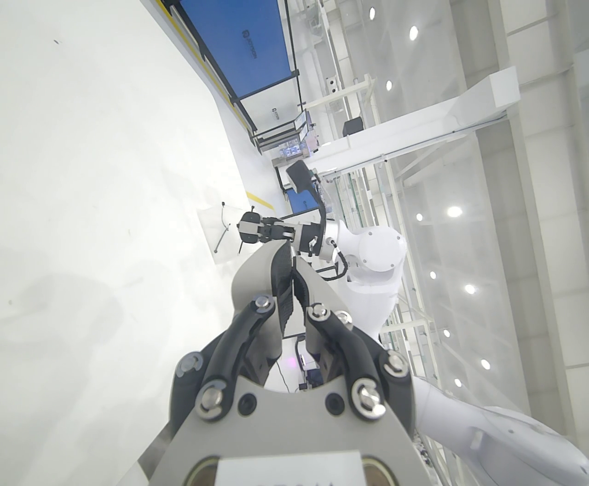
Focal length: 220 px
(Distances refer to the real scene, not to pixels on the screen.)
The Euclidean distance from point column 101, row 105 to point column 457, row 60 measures 4.21m.
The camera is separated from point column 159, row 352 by 0.20m.
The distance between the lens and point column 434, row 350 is 4.63m.
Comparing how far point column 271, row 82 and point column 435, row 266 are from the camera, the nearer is point column 271, row 82.
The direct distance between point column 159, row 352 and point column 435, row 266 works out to 5.04m.
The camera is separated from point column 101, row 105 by 0.21m.
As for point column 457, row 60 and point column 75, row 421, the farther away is point column 457, row 60.
